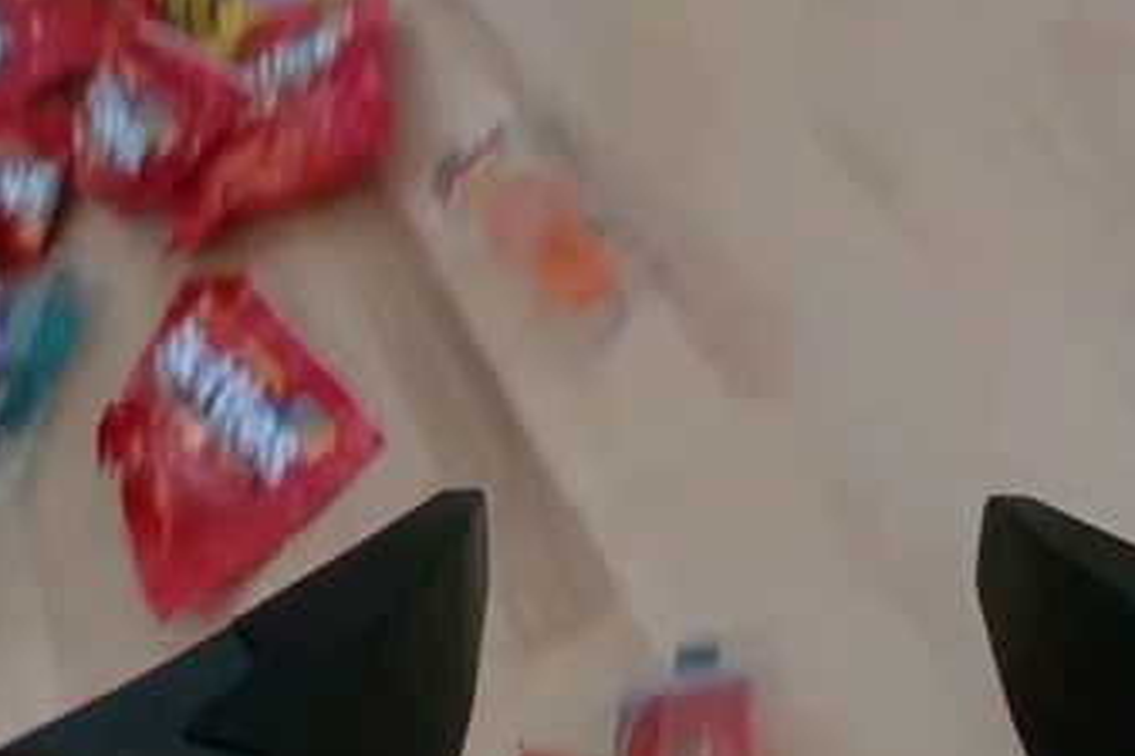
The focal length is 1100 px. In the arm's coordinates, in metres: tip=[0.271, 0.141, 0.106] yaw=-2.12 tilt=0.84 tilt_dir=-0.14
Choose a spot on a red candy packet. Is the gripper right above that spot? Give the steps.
Red candy packet: at (163, 92)
Going straight down, the gripper lands at: (939, 649)
Gap right in the picture ≈ -0.197 m
Gap up in the picture ≈ 0.161 m
Picture right, in the arm's axes = (cos(yaw), sin(yaw)) = (cos(-2.12), sin(-2.12)) = (-0.522, -0.853)
Picture up, in the arm's axes = (-sin(yaw), cos(yaw)) = (0.853, -0.522)
Move = gap right · picture right + gap up · picture up = -0.197 · (-0.522, -0.853) + 0.161 · (0.853, -0.522) = (0.240, 0.084) m
Target = tip + move = (0.271, 0.141) + (0.240, 0.084) = (0.511, 0.225) m
Distance to move = √(0.240² + 0.084²) = 0.254 m
Lined up (within 0.02 m)? 0.254 ≥ 0.02, so no
